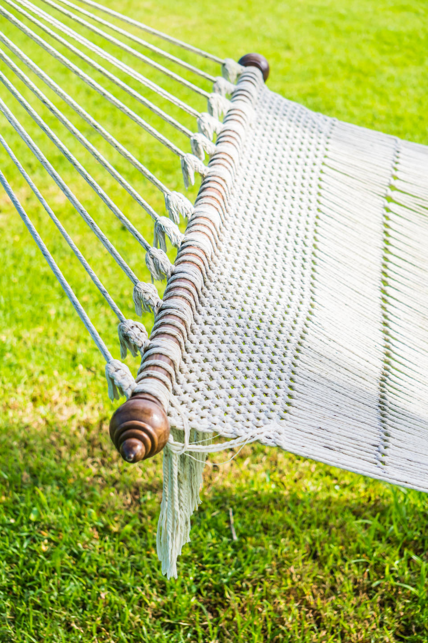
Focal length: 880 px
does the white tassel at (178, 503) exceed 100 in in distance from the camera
No

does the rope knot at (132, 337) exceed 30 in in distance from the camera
Yes

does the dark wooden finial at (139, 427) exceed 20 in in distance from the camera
Yes

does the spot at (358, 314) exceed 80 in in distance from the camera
No

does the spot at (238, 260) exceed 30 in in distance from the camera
Yes

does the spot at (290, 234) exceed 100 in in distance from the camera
No

